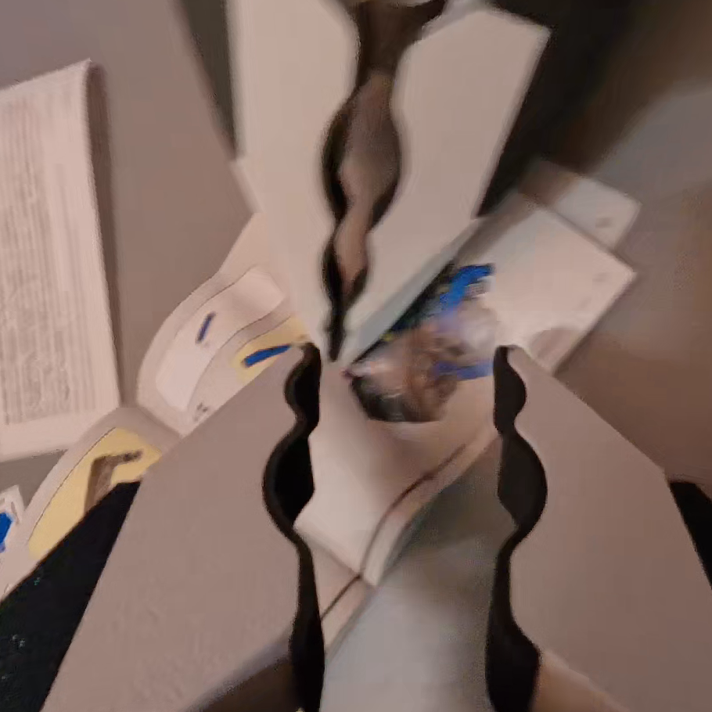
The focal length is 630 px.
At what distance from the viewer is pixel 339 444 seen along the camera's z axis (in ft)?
0.34

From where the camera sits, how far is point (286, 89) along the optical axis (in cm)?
14.3

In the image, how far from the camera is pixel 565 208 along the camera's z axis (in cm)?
18.4

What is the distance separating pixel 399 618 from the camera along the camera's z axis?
0.588 feet

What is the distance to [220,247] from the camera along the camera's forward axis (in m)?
0.22

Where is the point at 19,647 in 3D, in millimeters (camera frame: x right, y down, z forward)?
(-37, 33, 70)

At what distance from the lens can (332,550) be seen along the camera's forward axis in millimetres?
81

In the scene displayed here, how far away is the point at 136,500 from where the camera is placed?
0.09m

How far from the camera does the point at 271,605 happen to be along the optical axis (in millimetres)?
73

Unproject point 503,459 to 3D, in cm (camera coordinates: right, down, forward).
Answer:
(2.4, 1.7, 9.6)

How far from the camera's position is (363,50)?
0.14 m
